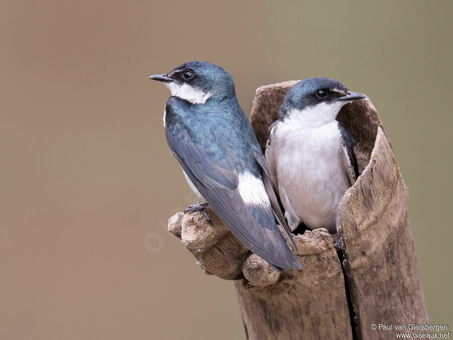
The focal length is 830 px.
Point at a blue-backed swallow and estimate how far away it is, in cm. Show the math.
Location: (224, 157)
Opposite edges: (177, 67), (280, 269)
Size in pixels = √((280 − 177)² + (269 − 67)²) = 227 px
Physical size ≈ 11.2 cm
Distance from the camera = focal length × physical size / size in pixels = 830 × 11.2 / 227 = 41.0 cm
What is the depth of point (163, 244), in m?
0.572
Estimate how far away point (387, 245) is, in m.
0.406
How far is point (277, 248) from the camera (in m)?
0.374
